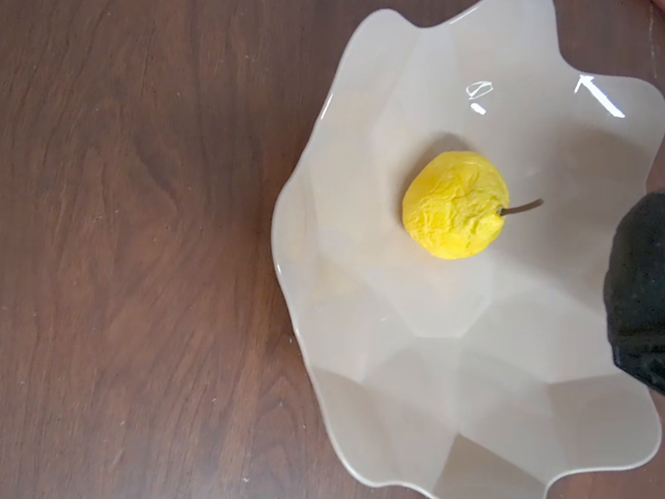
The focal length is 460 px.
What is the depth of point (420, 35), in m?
0.229
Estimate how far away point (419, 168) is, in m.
0.272
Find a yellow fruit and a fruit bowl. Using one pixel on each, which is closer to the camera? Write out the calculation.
Yellow fruit: pixel (454, 199), depth ≈ 24.2 cm
Fruit bowl: pixel (478, 399), depth ≈ 27.2 cm
Depths: 24.2 < 27.2
Closer to the camera: yellow fruit
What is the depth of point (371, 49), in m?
0.210
